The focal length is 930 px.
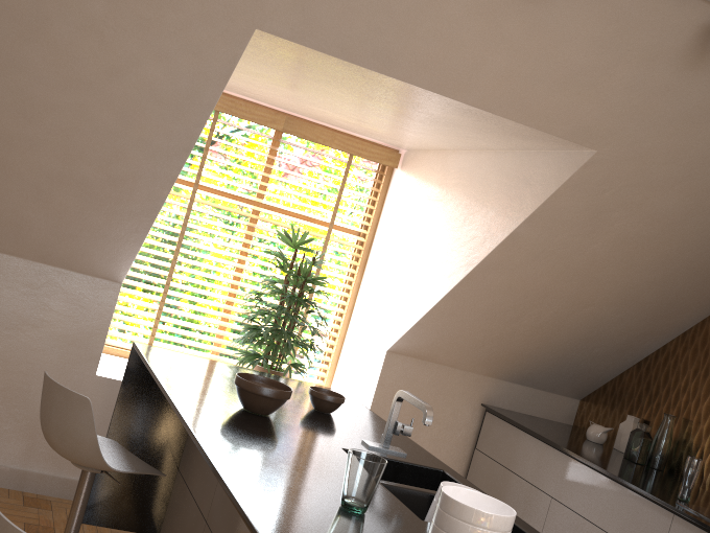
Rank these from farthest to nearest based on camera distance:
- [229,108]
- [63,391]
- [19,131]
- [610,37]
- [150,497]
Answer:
1. [229,108]
2. [150,497]
3. [19,131]
4. [610,37]
5. [63,391]

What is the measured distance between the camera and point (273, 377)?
13.2 feet

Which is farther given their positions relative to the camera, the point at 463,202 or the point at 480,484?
the point at 480,484

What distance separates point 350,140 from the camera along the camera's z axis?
17.4ft

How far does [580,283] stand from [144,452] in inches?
84.9

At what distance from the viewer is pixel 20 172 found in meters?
3.76

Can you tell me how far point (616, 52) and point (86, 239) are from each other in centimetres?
239

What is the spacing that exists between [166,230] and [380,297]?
1.25m

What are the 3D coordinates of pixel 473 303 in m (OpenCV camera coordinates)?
(0.58, 0.18, 4.61)

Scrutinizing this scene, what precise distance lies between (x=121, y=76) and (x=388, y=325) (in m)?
2.23

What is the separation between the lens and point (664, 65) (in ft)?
11.0

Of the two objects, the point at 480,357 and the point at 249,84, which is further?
the point at 480,357

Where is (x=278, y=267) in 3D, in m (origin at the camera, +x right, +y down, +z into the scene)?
(-0.41, 0.00, 4.88)

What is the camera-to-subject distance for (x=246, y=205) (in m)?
5.19

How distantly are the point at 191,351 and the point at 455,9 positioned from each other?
276 cm

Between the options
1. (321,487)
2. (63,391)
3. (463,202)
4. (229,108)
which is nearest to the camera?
(321,487)

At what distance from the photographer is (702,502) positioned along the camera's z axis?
4.09m

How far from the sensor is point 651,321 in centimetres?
475

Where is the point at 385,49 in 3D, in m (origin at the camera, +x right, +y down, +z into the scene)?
(0.11, -0.76, 3.25)

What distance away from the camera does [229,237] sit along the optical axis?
16.9ft

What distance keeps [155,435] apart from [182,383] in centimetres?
75

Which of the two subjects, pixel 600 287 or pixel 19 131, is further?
pixel 600 287

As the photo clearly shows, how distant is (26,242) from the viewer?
416 centimetres
